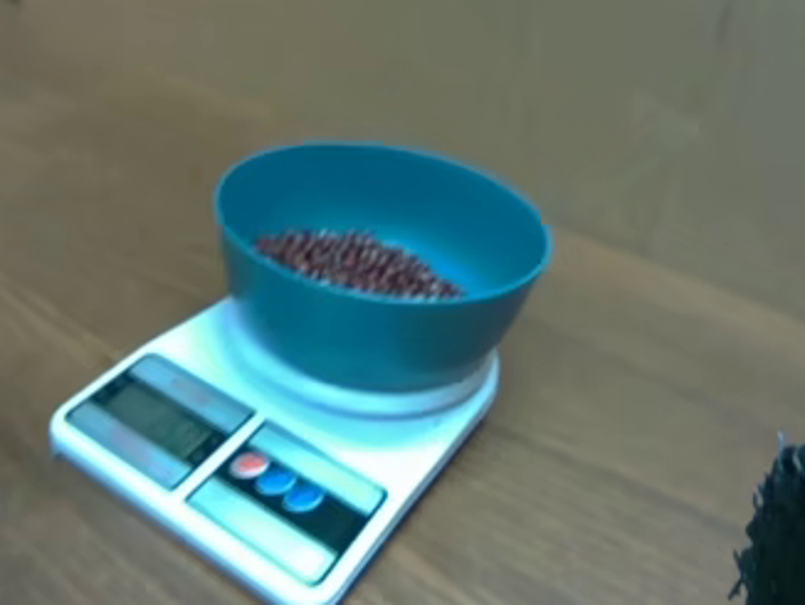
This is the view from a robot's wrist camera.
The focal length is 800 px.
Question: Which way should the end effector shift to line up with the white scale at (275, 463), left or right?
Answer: Left

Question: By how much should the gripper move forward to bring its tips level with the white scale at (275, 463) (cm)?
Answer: 20 cm

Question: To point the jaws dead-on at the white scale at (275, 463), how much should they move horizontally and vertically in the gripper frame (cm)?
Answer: 5 cm left; 18 cm down

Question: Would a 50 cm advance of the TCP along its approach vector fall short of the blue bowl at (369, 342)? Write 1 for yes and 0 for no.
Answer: 0

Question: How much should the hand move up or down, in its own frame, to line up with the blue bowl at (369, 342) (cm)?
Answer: 13 cm down

